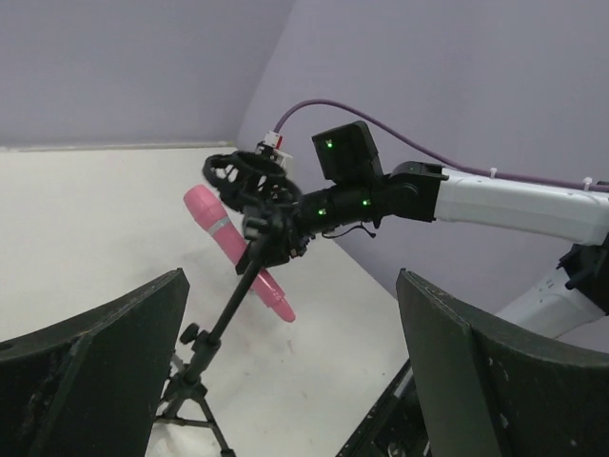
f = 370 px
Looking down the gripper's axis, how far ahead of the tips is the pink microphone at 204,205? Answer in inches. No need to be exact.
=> 11 in
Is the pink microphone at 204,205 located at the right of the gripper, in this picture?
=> Nope
